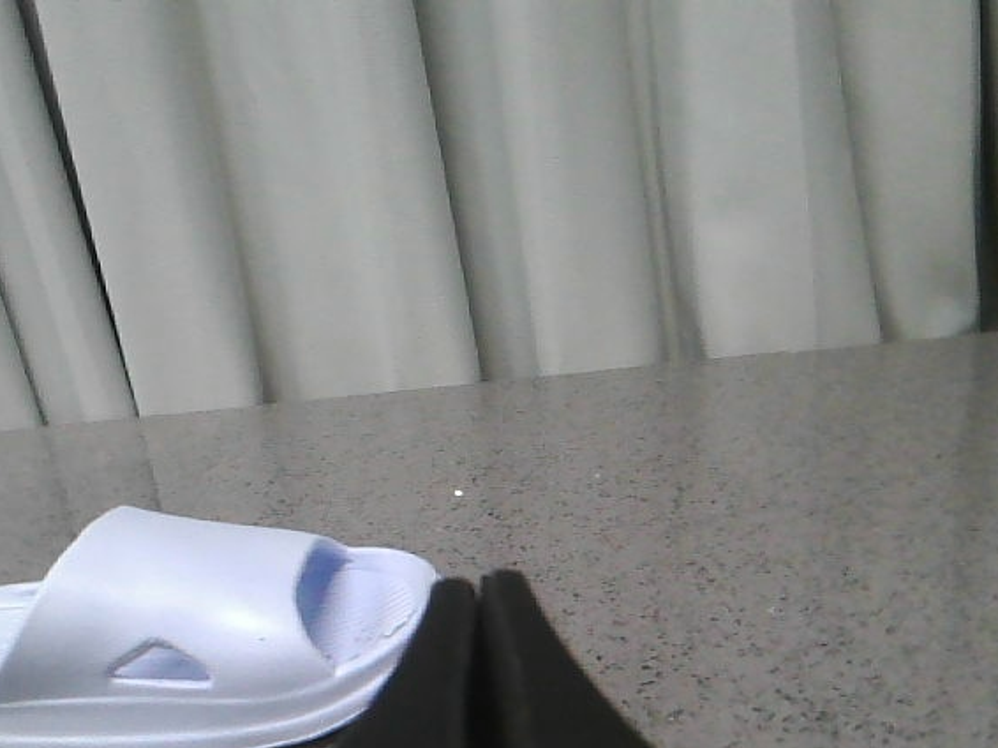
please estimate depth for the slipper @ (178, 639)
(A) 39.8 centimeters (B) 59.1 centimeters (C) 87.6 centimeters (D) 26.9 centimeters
(D)
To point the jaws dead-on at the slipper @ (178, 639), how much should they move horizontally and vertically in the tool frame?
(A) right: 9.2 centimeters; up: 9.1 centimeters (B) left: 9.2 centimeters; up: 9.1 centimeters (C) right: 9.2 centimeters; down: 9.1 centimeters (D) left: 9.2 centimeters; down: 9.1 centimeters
(D)
